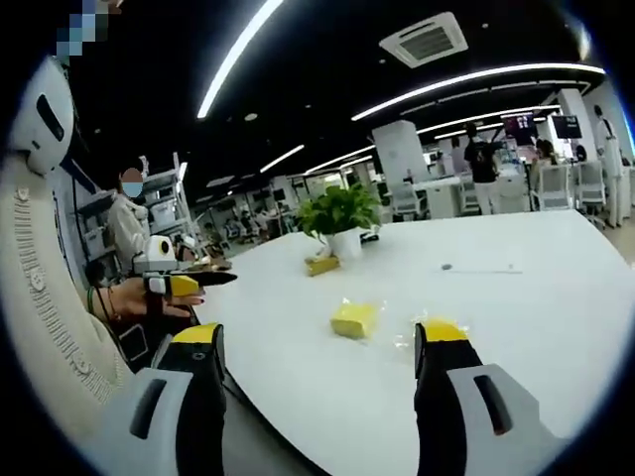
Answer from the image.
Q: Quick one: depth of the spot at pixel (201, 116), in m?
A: Approximately 2.180 m
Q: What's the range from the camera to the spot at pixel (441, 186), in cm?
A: Approximately 276.6 cm
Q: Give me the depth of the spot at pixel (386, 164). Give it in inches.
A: Approximately 216.8 in
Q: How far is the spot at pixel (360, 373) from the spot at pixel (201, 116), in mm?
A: Approximately 3110 mm
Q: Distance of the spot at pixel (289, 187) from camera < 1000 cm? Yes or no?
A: Yes
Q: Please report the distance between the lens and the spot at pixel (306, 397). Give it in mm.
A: Approximately 280 mm
